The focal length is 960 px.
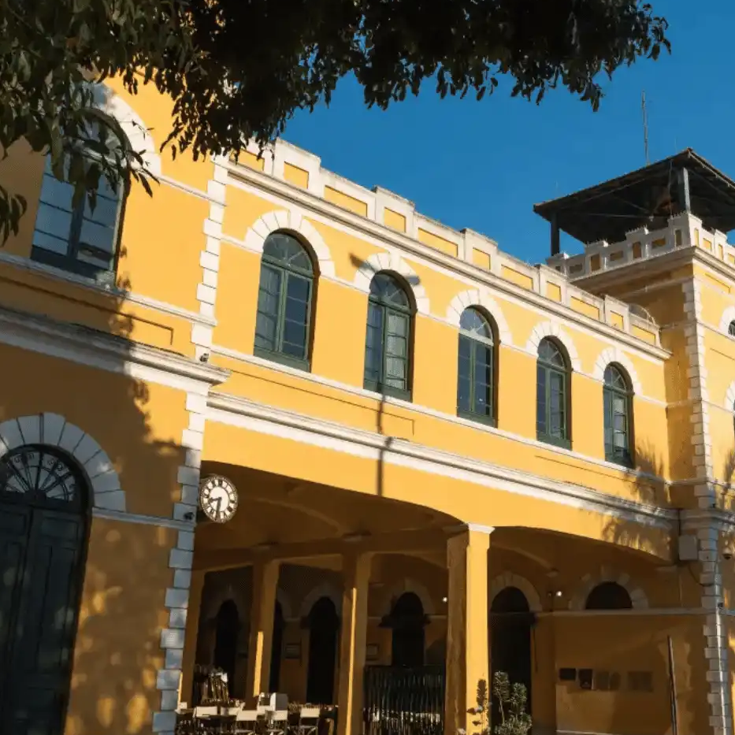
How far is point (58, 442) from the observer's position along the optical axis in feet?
31.8

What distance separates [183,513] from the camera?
10420 mm

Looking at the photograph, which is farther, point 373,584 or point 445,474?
point 373,584

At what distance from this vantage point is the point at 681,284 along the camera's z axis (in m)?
19.8

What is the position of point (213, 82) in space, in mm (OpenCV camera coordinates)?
(-1295, -2404, 8130)

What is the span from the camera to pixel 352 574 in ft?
53.5

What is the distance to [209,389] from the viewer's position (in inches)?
442

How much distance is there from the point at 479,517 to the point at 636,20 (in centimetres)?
866

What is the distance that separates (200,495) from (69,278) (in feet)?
10.0

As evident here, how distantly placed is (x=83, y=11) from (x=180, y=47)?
147cm

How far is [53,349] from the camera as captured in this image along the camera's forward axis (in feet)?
32.2

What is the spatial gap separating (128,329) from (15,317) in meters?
1.39

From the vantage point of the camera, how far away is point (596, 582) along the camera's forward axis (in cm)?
1884

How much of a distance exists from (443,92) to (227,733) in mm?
10082

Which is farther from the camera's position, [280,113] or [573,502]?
[573,502]

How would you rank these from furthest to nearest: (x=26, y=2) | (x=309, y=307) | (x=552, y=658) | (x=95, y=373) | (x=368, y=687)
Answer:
(x=552, y=658) > (x=368, y=687) > (x=309, y=307) > (x=95, y=373) > (x=26, y=2)

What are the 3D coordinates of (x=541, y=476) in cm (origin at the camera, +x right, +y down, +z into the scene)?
(286, 179, 1566)

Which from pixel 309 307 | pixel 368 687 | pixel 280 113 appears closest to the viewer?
pixel 280 113

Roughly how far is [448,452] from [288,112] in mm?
7202

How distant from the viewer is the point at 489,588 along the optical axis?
20.3 metres

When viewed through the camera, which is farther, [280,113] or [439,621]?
[439,621]

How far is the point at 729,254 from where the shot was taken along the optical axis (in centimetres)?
2086

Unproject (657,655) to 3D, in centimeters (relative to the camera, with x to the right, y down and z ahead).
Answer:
(543, 539, 1775)
